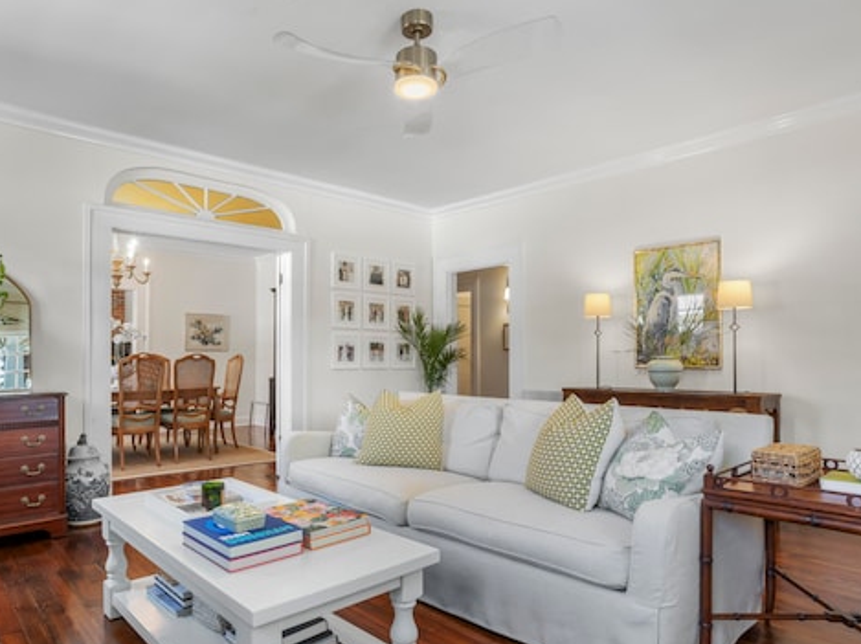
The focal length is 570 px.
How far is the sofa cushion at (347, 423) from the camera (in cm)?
341.6
